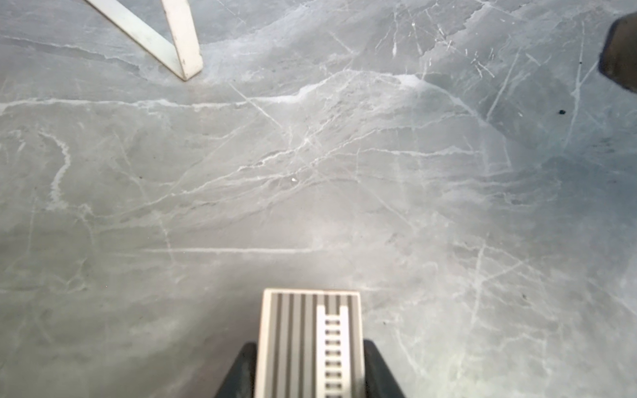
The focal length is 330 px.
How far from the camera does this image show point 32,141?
143 mm

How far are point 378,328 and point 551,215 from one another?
9.5cm

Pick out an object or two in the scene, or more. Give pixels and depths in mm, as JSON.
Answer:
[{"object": "green truck", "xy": [311, 356], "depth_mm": 84}]

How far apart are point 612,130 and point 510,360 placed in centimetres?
13.7

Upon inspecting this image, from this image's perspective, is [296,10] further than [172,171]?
Yes

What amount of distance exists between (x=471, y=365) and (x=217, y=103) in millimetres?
150

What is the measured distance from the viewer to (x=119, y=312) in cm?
11.7

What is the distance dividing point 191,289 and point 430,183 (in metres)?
0.109

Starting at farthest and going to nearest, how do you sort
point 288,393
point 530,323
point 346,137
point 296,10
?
point 296,10 → point 346,137 → point 530,323 → point 288,393

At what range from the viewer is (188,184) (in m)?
0.141

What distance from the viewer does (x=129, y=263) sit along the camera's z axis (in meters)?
0.125

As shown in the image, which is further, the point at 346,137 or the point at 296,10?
the point at 296,10

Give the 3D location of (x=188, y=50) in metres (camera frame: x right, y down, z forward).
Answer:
(-0.063, -0.067, 0.153)

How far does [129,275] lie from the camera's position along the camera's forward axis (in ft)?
0.404

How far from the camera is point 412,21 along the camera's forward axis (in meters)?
0.208

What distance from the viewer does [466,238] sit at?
143mm

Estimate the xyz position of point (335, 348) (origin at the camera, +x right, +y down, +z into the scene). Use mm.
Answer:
(4, 34, 85)

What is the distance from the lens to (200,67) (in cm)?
16.5
